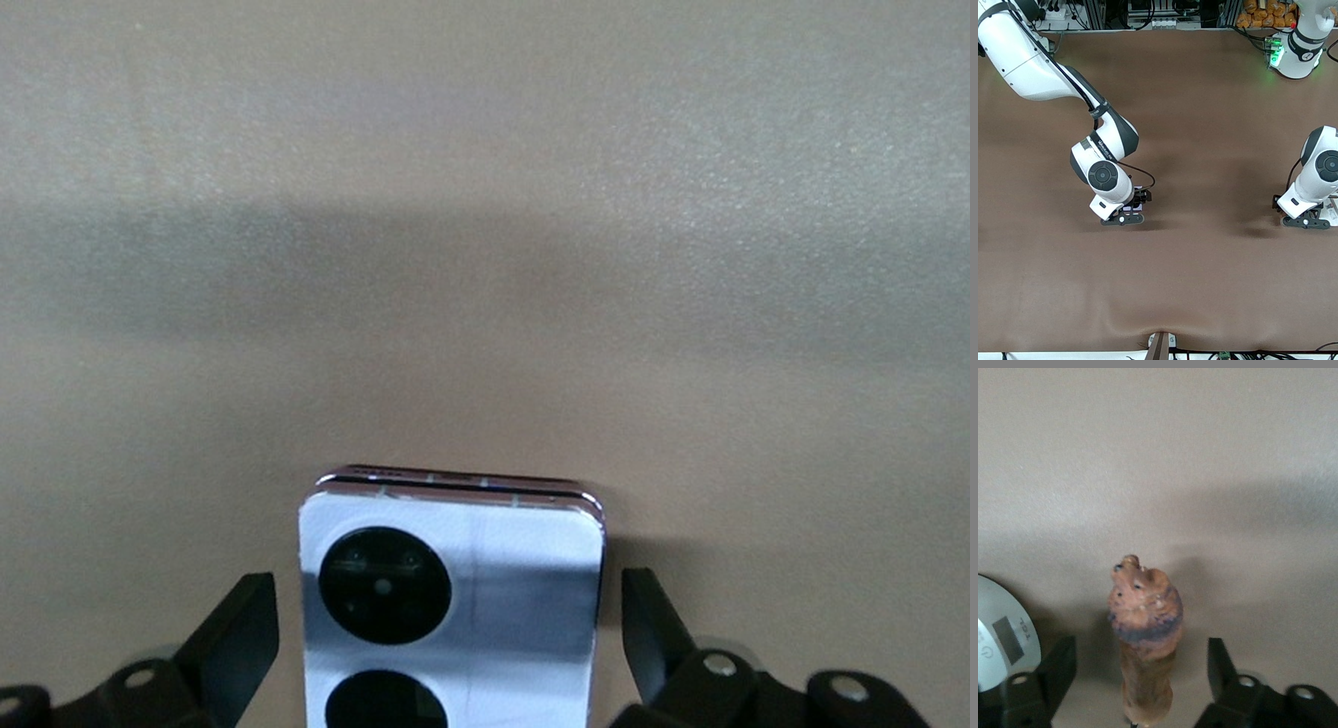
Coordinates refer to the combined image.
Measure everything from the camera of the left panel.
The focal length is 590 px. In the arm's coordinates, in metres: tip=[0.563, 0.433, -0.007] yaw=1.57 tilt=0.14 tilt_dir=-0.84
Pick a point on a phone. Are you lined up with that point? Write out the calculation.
Phone: at (451, 600)
Going straight down, the gripper lands at: (450, 580)
Error right in the image: about 0.004 m
Error up in the image: about 0.007 m (measured in the arm's xy plane; from this camera angle, the point appears below the landing spot)
Image right, in the arm's axes = (cos(yaw), sin(yaw)) = (cos(1.57), sin(1.57)) = (0.001, 1.000)
Image up, in the arm's axes = (-sin(yaw), cos(yaw)) = (-1.000, 0.001)
Move = error right * image right + error up * image up = 0.004 * (0.001, 1.000) + 0.007 * (-1.000, 0.001) = (-0.007, 0.004) m
New position = tip + move = (0.563, 0.433) + (-0.007, 0.004) = (0.556, 0.437) m
Distance to move = sqrt((-0.007)^2 + 0.004^2) = 0.008 m
Lined up (within 0.02 m)? 0.008 < 0.02, so yes
